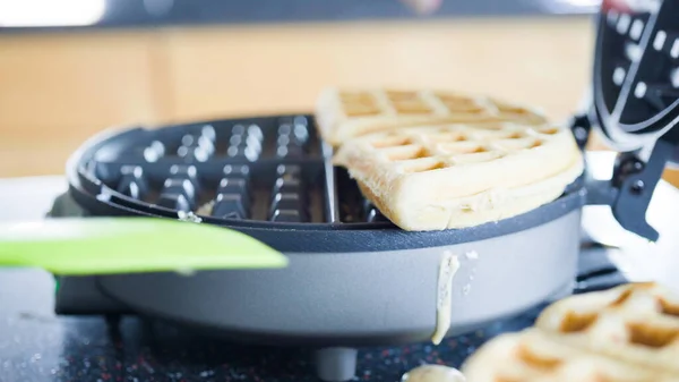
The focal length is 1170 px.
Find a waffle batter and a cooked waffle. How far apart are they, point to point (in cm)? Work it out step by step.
Waffle batter: pixel (445, 295), depth ≈ 48.0 cm
Cooked waffle: pixel (462, 170), depth ≈ 49.0 cm
Gap in the image plane ≈ 5.2 cm
Depth gap = 49.0 - 48.0 = 1.0 cm
Straight-line distance = sqrt(gap in the image plane^2 + depth gap^2) = sqrt(5.2^2 + 1.0^2) = 5.3 cm
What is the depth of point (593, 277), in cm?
58.8
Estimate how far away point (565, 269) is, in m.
0.521
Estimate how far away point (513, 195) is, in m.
0.489
